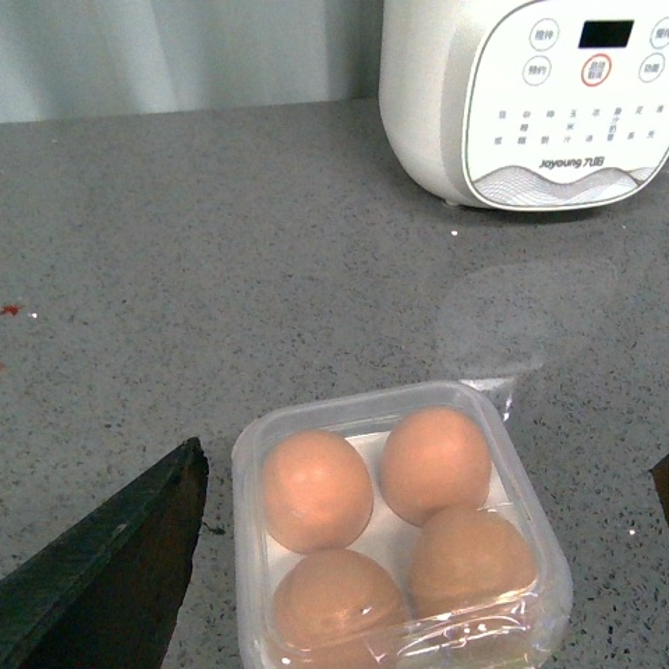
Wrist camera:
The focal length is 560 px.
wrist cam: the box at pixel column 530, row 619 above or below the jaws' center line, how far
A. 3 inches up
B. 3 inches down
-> B
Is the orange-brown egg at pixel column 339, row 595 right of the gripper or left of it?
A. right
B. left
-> B
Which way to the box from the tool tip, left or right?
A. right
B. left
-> A
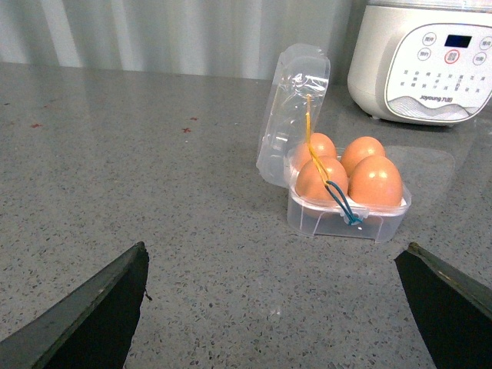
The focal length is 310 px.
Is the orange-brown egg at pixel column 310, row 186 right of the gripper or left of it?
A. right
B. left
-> A
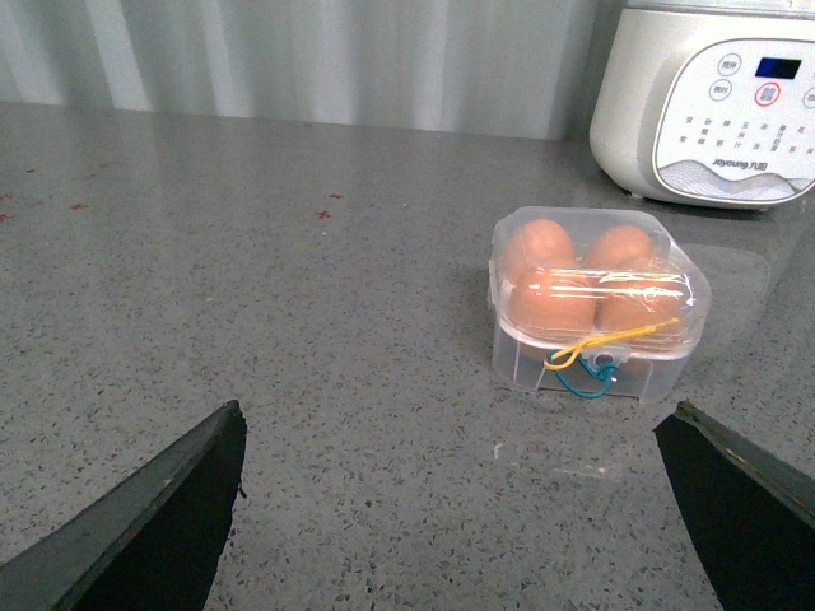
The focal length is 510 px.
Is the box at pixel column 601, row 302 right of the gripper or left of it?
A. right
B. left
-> A
